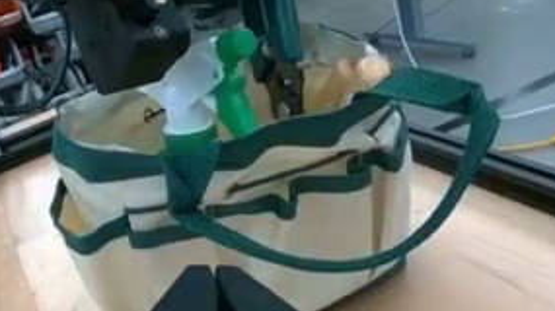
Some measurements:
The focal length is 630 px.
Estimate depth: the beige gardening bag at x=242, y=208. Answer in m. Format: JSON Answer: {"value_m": 0.294}
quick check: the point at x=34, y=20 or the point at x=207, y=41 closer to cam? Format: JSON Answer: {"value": "point at x=207, y=41"}
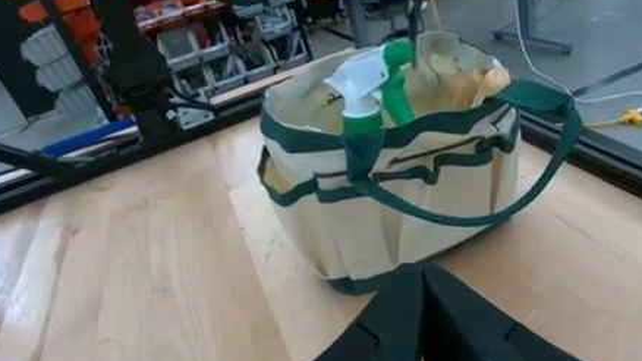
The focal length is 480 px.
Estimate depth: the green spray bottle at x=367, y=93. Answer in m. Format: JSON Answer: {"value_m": 0.331}
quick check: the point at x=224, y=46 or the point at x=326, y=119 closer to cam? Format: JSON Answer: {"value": "point at x=326, y=119"}
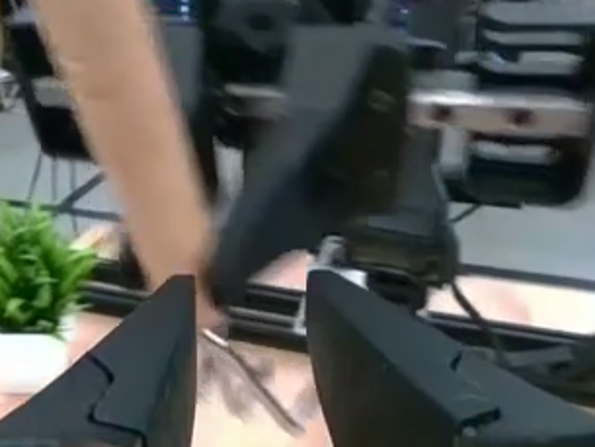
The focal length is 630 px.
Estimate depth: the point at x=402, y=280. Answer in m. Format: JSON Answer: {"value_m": 0.555}
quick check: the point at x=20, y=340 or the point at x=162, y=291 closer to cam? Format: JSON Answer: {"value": "point at x=162, y=291"}
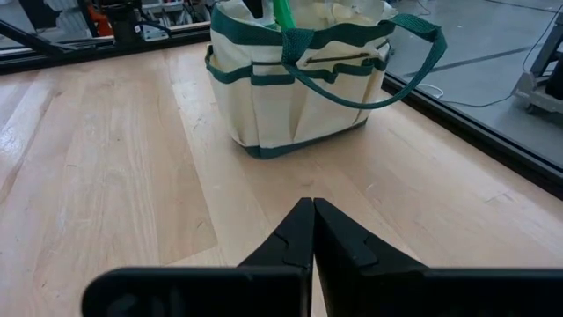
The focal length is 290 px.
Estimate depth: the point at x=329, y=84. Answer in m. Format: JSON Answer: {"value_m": 0.270}
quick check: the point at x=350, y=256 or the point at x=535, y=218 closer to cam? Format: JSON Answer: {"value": "point at x=350, y=256"}
